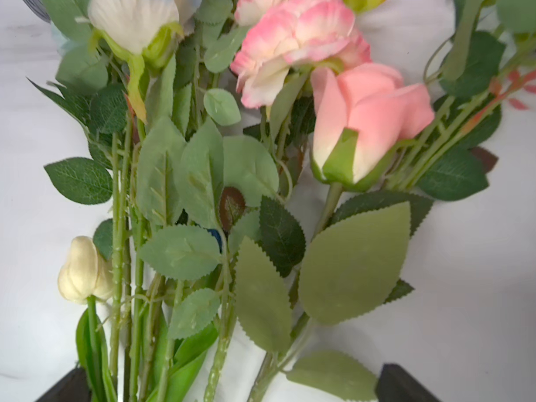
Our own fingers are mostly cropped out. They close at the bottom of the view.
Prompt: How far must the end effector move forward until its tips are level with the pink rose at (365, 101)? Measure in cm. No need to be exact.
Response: Roughly 9 cm ahead of the tips.

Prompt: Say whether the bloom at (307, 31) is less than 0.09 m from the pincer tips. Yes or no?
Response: No

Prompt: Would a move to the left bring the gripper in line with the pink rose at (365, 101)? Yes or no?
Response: No

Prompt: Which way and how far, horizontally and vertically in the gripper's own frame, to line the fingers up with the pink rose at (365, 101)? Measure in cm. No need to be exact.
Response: Shift 6 cm to the right and 7 cm up.

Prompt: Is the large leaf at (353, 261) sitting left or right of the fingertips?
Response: Confirmed: right.

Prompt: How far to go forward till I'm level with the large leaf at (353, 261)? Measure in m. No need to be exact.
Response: About 0.06 m.

